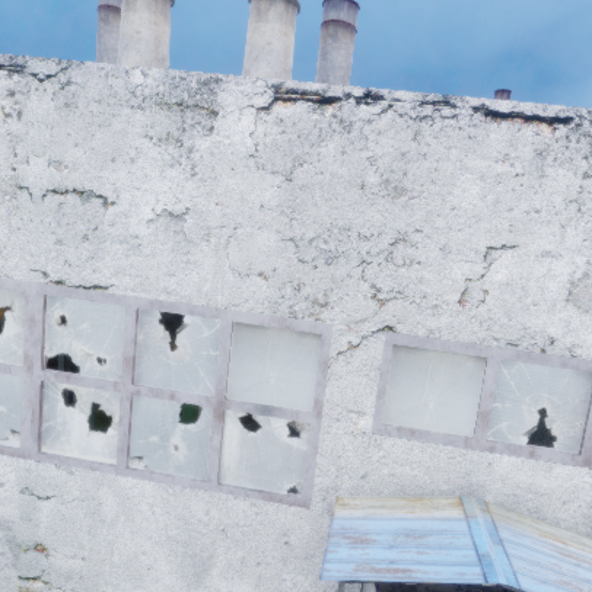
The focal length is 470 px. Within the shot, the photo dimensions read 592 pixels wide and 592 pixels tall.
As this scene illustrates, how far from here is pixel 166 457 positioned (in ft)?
41.5

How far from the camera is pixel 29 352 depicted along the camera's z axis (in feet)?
21.8

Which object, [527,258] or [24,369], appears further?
[24,369]

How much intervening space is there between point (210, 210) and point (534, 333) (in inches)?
165

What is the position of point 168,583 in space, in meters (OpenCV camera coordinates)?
(-1.76, 4.02, 6.52)

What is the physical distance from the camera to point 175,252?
6.07 m

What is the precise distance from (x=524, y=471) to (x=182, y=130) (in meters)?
5.93

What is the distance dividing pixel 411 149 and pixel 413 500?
4256 mm

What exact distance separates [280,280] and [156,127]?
2409mm

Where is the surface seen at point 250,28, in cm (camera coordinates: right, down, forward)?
(-224, -1369, 2482)

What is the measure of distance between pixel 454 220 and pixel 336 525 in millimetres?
3791

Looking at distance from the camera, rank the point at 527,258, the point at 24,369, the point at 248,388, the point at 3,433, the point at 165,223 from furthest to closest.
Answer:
the point at 248,388
the point at 3,433
the point at 24,369
the point at 165,223
the point at 527,258

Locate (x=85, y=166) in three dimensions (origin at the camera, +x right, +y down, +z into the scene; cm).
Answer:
(-262, -161, 620)

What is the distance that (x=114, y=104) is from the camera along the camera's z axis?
19.9 ft

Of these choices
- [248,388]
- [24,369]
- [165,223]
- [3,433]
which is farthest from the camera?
[248,388]

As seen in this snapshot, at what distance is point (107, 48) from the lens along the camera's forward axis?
254 feet

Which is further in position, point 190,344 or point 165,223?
point 190,344

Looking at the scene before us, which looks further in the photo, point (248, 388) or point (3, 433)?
point (248, 388)

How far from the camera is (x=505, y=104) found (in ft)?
17.0

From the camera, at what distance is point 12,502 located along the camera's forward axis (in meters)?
6.86

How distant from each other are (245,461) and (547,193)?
34.2 ft

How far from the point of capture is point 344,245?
5.66 meters

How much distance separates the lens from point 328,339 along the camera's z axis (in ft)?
19.1
